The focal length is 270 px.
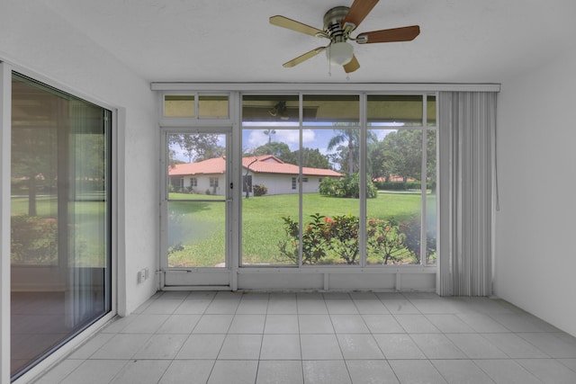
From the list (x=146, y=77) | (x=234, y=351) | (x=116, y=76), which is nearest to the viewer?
(x=234, y=351)

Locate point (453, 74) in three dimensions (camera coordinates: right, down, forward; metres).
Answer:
(1.97, -1.41, 3.25)

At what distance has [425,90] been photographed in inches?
141

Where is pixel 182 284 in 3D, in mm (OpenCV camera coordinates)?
(-1479, 1296, 3809)

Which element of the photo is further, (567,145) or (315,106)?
(315,106)

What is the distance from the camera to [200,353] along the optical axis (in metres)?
2.37

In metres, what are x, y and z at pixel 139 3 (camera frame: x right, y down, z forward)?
(-1.11, -1.41, 2.03)

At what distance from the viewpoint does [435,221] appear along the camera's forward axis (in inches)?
147

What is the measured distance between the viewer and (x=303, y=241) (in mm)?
3822

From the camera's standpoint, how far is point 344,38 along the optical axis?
211 cm

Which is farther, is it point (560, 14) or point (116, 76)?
point (116, 76)

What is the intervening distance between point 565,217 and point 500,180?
88 cm

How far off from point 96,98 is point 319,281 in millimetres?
3345

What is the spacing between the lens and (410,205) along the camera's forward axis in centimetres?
378

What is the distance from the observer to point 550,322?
2881 mm

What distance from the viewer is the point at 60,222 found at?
7.50ft

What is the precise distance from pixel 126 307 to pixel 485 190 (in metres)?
4.61

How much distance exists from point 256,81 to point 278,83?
294mm

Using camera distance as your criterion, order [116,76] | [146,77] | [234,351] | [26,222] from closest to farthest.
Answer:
1. [26,222]
2. [234,351]
3. [116,76]
4. [146,77]

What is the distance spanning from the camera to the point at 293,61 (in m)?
2.35

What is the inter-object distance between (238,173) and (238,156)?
0.22 meters

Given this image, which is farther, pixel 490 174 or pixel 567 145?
pixel 490 174

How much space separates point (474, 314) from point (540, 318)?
0.65 m
